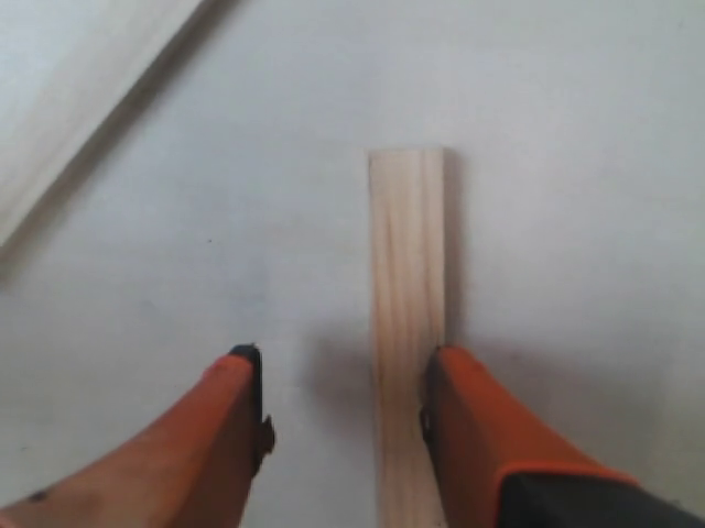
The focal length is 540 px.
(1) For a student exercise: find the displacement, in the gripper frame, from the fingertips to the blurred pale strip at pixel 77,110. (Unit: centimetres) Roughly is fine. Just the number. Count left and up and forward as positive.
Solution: [7, 6, 3]
